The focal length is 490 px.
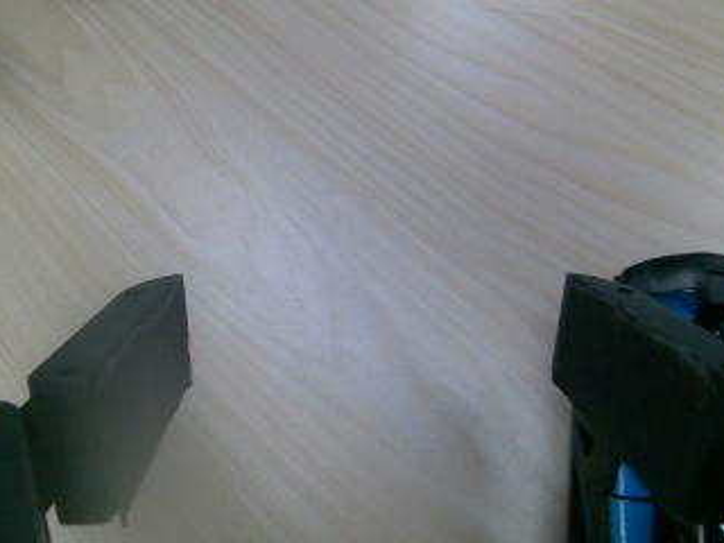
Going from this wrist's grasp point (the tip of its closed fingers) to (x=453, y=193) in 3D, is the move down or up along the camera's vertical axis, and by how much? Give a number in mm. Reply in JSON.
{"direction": "up", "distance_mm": 35}

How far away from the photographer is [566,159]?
192mm

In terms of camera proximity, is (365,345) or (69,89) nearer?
(365,345)

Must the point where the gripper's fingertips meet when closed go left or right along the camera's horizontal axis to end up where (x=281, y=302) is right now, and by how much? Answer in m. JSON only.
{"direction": "left", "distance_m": 0.029}

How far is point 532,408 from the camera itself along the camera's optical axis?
5.95 inches

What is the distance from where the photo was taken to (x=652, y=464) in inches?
2.96

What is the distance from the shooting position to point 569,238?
0.18 m

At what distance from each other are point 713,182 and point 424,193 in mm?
105

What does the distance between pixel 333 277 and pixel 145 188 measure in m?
0.08

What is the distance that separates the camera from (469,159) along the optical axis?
193 millimetres

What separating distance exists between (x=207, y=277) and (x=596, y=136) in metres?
0.16

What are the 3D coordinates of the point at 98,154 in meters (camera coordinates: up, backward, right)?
(0.048, -0.195, -0.109)

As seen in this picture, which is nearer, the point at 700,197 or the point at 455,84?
the point at 700,197

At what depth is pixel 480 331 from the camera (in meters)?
0.16

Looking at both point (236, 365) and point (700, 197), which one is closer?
point (236, 365)

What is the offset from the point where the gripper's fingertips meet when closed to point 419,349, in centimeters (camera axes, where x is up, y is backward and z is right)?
(-1.9, -4.6, 1.7)

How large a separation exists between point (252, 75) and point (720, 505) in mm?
210

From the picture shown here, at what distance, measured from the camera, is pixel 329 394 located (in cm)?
15.2

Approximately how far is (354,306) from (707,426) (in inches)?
4.33

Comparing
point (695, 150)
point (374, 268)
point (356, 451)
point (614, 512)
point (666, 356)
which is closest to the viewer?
point (666, 356)

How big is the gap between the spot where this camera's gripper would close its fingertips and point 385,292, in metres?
0.06

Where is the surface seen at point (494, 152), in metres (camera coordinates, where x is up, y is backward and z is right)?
(0.046, -0.194, 0.051)

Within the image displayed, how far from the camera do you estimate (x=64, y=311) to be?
16.4 cm

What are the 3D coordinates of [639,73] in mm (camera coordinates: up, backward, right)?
(83, -212, 115)

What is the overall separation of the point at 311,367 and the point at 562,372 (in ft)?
0.27

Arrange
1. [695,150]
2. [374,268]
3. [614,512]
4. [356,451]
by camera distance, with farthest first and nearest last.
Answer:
[695,150] > [374,268] > [356,451] > [614,512]

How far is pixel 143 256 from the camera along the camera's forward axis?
0.17 meters
